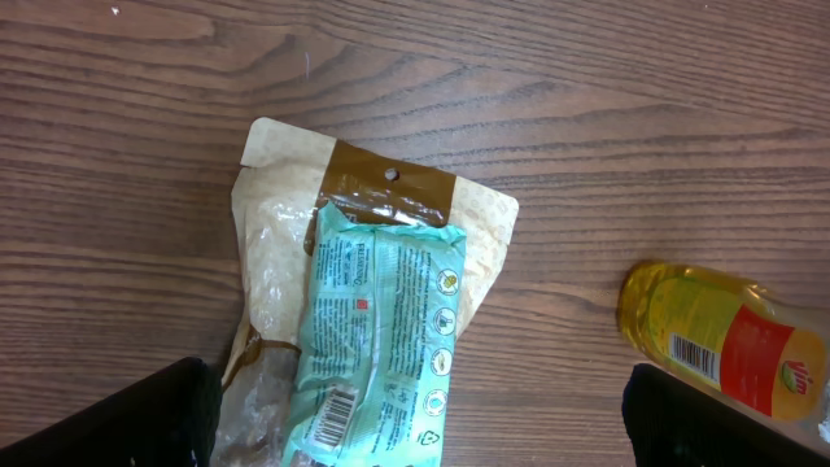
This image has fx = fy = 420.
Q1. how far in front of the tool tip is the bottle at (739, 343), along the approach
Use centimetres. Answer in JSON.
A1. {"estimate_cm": 8.5}

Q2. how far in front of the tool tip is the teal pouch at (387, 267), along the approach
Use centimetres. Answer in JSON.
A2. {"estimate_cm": 10.2}

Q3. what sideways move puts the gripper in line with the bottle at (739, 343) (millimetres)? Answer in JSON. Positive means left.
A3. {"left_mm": -155}

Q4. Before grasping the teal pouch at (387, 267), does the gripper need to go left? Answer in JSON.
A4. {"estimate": true}

